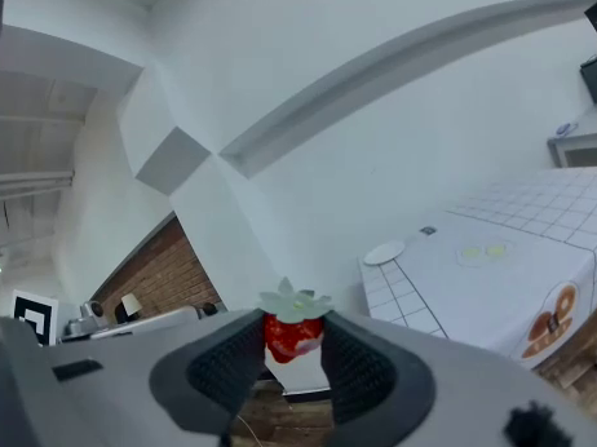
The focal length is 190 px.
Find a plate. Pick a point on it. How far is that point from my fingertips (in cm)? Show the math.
Where the fingertips would meet: at (281, 302), depth ≈ 10.7 cm
Plate: at (383, 253), depth ≈ 65.0 cm
Ahead = object depth - fingertip depth = 65.0 - 10.7 = 54.3 cm
Right of the fingertips ≈ 32.3 cm
Down from the fingertips ≈ 9.9 cm
Total distance = √(ahead² + right² + down²) = √(54.3² + 32.3² + 9.9²) = 64.0 cm
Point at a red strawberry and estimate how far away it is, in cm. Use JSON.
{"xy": [296, 337], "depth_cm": 9.4}
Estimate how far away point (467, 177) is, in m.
0.695
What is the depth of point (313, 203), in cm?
93.1
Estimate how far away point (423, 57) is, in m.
0.669
